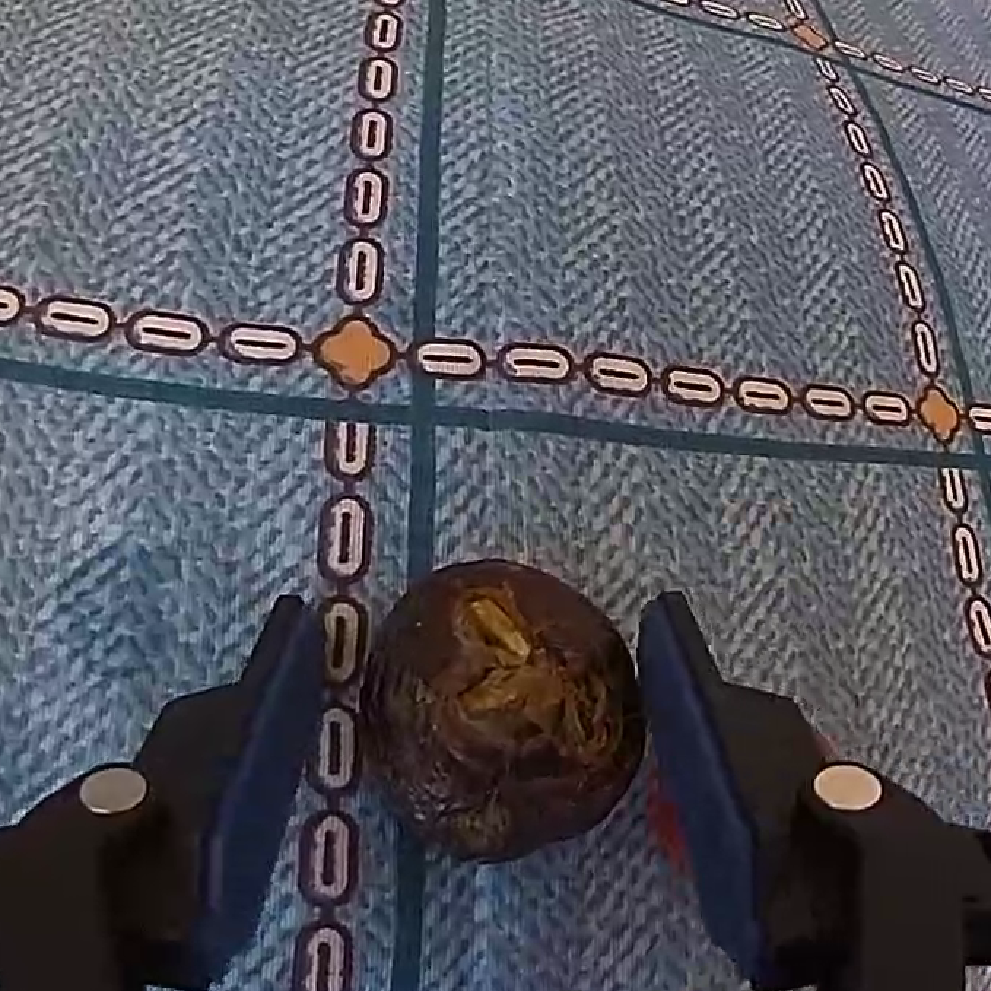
- Quick check: is the dark fruit located at column 505, row 710 less than 3 inches wide? (Y/N)
- Y.
- In which direction, left or right, would the blue cloth located at column 51, row 445 need to slide to be horizontally centred in this wrist-camera image?
- Right.
- Toward the blue cloth located at column 51, row 445, how far does the dark fruit located at column 505, row 710 need to go in each camera direction: left/right, up/down, forward/back?
- 2.7 inches to the left, then 1.2 inches up, then 0.9 inches forward.
